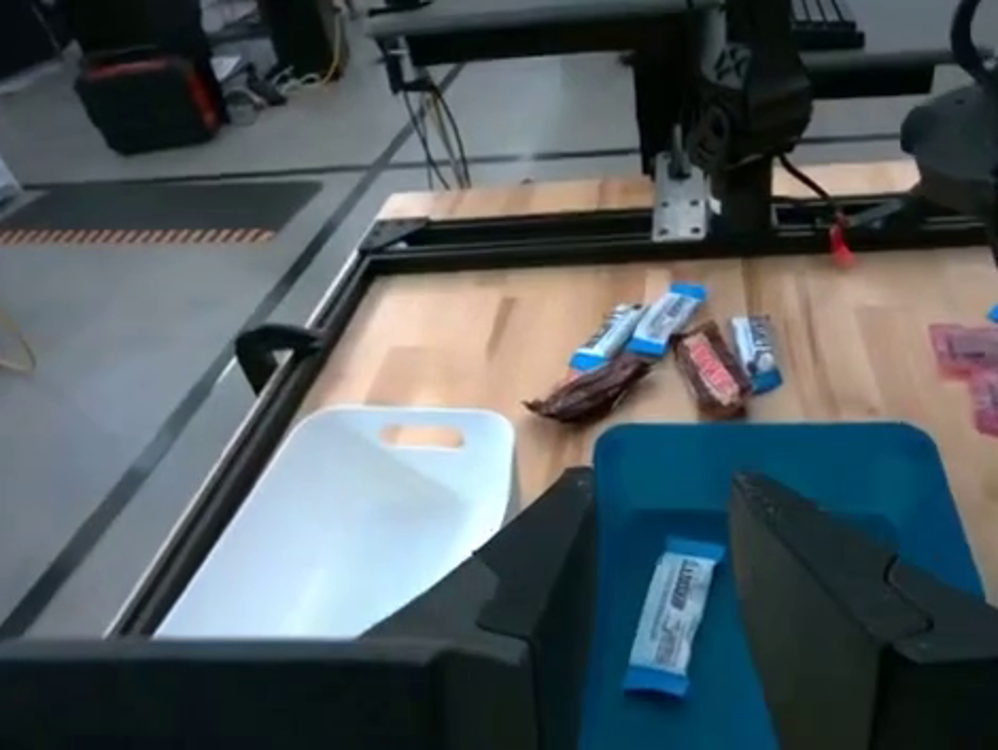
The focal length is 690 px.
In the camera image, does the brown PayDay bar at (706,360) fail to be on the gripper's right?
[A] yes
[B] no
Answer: [B]
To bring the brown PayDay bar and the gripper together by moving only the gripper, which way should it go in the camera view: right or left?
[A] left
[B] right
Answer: [B]
